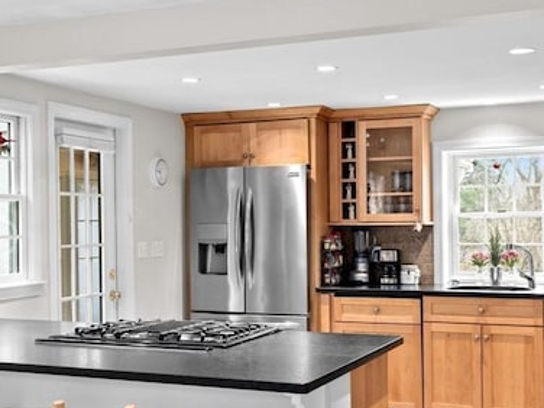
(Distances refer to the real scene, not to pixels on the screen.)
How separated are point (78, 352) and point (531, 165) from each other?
4224mm

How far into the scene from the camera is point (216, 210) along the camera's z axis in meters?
6.39

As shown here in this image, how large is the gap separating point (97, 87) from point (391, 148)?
234cm

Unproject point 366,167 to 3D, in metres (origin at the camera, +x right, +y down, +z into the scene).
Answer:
(0.69, -0.27, 6.51)

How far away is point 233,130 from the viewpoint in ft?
21.3

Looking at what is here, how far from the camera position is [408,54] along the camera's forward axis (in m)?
4.46

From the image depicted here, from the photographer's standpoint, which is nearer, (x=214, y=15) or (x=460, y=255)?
(x=214, y=15)

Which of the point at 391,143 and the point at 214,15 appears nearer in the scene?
the point at 214,15

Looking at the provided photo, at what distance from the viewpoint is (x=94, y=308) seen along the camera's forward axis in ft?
18.4

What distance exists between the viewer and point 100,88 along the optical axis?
5269 mm

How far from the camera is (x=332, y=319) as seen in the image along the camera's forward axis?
6.26m

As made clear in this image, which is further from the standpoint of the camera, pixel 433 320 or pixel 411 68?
pixel 433 320

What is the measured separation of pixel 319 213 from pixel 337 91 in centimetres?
109

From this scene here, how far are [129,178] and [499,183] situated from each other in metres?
2.72

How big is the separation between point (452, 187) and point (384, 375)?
336 centimetres

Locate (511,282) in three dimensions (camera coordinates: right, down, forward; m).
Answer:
(1.70, 0.56, 6.36)

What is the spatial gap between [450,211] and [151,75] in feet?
9.10

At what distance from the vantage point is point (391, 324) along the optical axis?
6093mm

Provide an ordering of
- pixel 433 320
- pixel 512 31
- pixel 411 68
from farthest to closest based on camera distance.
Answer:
pixel 433 320
pixel 411 68
pixel 512 31

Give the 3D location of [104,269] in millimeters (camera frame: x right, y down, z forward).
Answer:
(-1111, 437, 5742)

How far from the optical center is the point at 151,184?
6.11 m

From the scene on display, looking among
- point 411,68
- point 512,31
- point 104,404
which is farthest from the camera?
point 411,68

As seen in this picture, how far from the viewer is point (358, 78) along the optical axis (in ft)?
16.9
